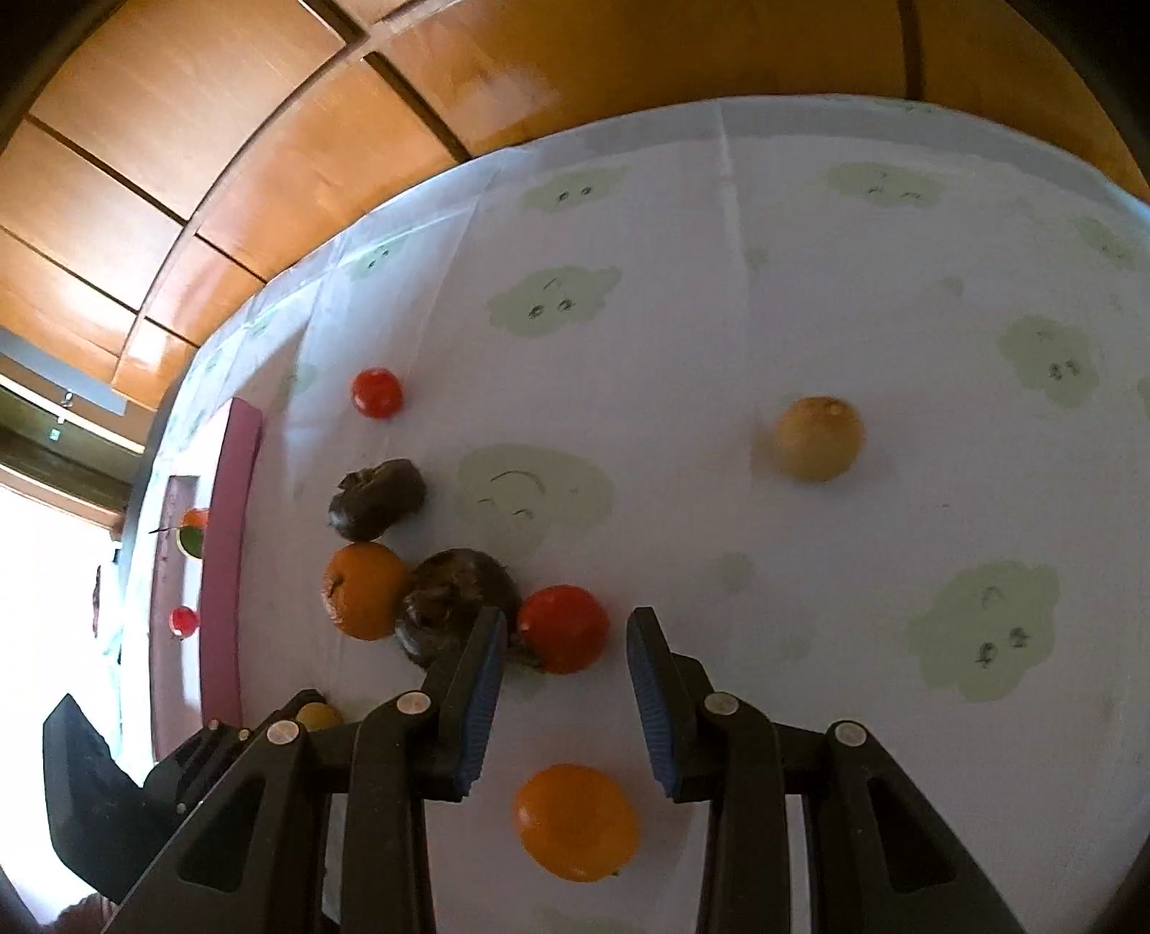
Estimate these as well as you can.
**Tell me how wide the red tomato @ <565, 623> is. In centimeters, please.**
about 2.4 cm

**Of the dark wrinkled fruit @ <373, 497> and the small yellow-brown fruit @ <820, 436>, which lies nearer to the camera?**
the small yellow-brown fruit

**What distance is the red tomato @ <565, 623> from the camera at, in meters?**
about 0.123 m

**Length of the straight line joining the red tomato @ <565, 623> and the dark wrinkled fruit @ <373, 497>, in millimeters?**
about 87 mm

